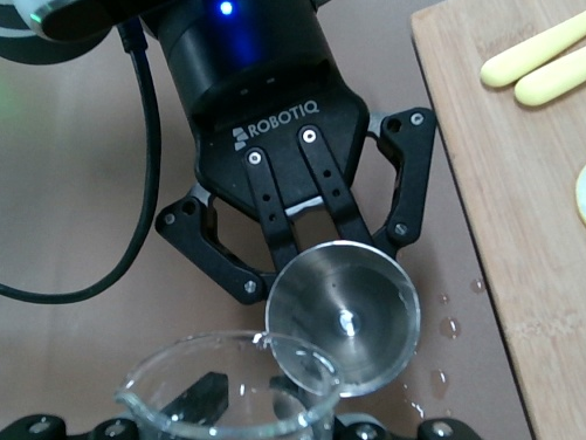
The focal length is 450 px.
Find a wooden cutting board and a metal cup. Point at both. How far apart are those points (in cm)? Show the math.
Wooden cutting board: at (572, 295), depth ≈ 22.7 cm
Metal cup: at (343, 297), depth ≈ 17.6 cm
Difference in the image plane ≈ 12.4 cm
Depth difference = 22.7 - 17.6 = 5.1 cm
Straight-line distance = √(difference in the image plane² + depth difference²) = √(12.4² + 5.1²) = 13.4 cm
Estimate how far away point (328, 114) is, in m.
0.205
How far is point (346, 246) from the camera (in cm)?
16.9
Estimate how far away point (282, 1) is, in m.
0.191
